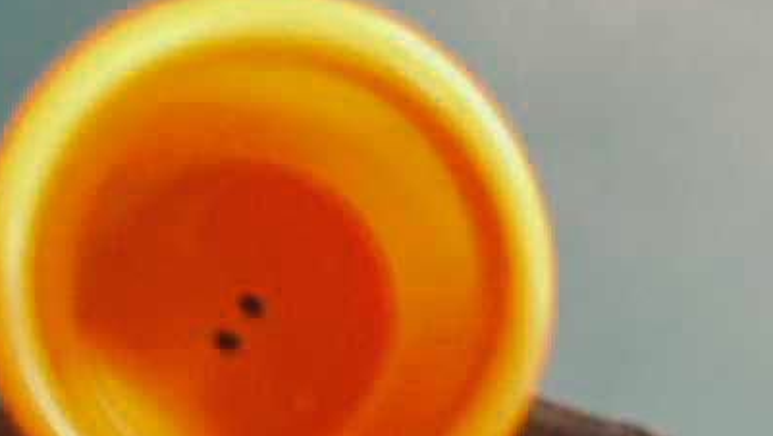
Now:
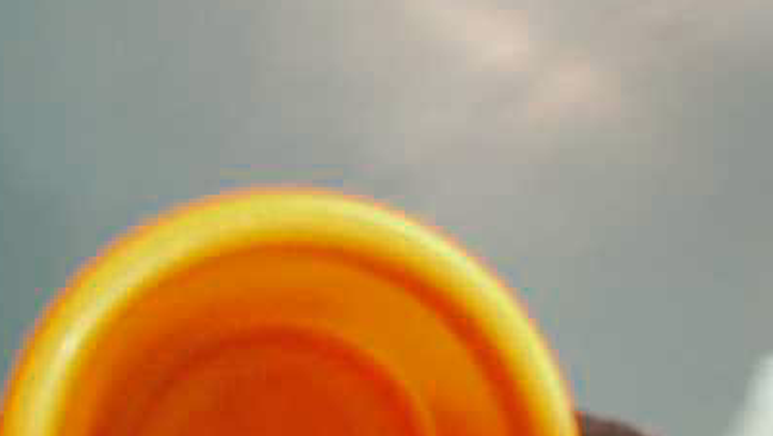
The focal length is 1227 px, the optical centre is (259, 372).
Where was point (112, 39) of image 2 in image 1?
out of view
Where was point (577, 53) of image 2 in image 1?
out of view
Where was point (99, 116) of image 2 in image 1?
out of view
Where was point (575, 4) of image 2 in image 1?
out of view
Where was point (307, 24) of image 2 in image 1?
out of view
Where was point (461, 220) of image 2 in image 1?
out of view
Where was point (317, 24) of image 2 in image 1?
out of view
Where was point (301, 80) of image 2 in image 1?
out of view
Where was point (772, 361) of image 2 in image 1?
out of view
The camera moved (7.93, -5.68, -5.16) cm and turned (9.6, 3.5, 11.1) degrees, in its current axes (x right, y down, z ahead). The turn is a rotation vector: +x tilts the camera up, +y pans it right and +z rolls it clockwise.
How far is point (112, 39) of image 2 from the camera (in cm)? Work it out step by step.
Same point in image 1: out of view, so can't triangulate
Depth ≈ 28.7 cm
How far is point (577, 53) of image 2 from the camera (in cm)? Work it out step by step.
Same point in image 1: out of view, so can't triangulate
Depth ≈ 30.0 cm
